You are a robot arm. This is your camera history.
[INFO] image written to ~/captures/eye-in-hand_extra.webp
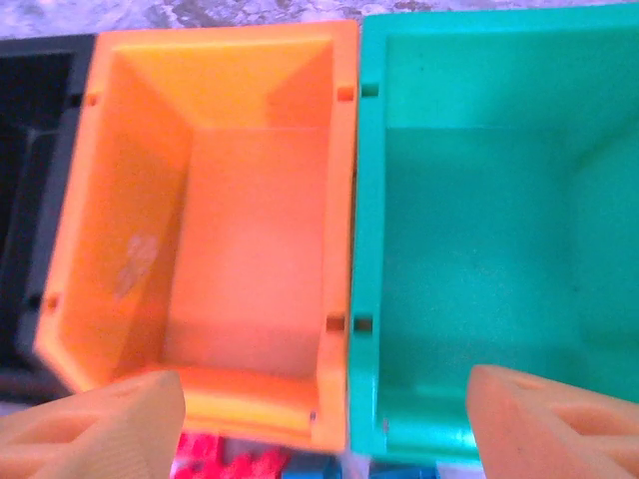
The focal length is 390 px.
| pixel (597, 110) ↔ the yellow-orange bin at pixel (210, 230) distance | 207 mm |
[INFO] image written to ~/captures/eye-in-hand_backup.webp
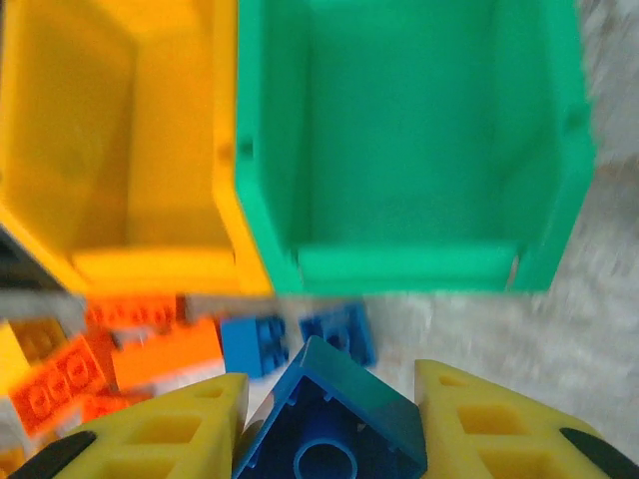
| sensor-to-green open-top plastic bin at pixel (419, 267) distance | 165 mm |
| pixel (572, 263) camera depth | 188 mm |
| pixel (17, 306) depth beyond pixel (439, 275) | 99 mm |
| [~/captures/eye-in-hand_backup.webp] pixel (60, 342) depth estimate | 247 mm |
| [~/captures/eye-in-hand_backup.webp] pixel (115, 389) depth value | 226 mm |
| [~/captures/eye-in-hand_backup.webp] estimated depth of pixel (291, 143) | 184 mm |
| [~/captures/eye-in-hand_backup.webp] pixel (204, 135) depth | 239 mm |
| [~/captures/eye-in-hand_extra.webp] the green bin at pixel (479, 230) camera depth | 207 mm |
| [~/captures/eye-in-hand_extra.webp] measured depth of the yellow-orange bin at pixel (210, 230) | 231 mm |
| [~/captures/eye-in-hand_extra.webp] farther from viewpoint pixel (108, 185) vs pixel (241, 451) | pixel (241, 451) |
